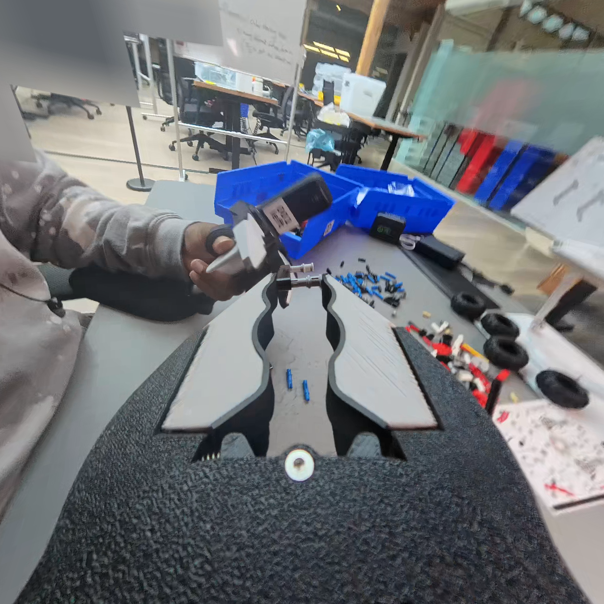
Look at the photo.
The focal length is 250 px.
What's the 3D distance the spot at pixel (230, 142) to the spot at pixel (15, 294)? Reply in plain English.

About 366.9 cm apart.

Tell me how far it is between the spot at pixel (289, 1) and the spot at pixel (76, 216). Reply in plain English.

approx 242.4 cm

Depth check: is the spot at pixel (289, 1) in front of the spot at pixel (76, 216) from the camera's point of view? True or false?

false

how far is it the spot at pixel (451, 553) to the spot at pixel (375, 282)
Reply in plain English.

Roughly 47.3 cm in a straight line.

